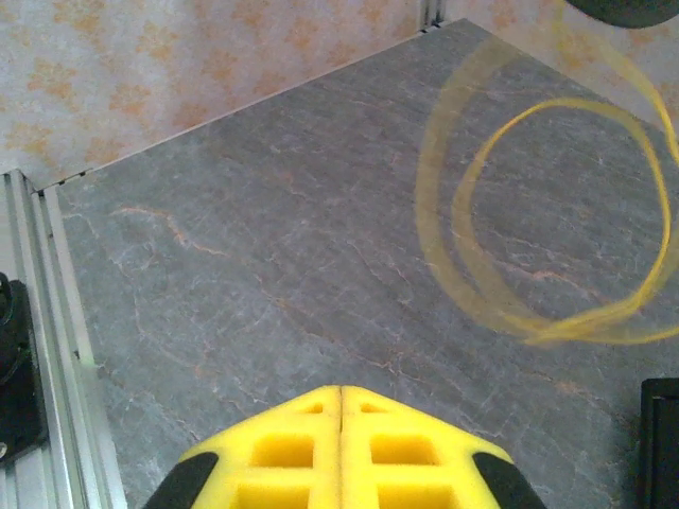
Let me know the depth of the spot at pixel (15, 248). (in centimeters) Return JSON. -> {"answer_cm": 49.9}
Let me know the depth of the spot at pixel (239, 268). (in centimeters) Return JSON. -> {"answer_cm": 45.3}
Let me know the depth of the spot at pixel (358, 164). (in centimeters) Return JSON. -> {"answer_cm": 53.0}
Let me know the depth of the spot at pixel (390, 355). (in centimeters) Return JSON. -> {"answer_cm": 38.2}
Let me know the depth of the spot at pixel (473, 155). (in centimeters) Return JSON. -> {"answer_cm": 52.2}
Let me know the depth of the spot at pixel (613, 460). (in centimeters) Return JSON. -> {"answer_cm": 31.8}
